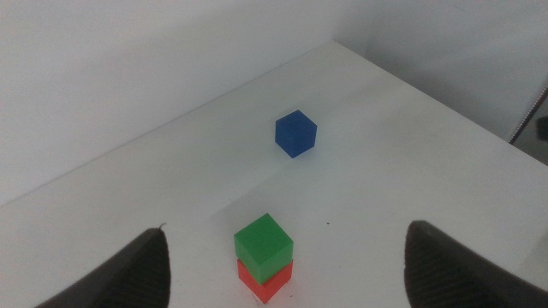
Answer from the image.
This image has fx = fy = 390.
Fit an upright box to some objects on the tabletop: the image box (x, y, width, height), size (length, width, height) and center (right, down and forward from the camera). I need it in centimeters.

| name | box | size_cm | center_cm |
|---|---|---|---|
| blue cube | [275, 110, 42, 48] | [5.5, 5.2, 5.2] | [3.5, -2.7, 64.9] |

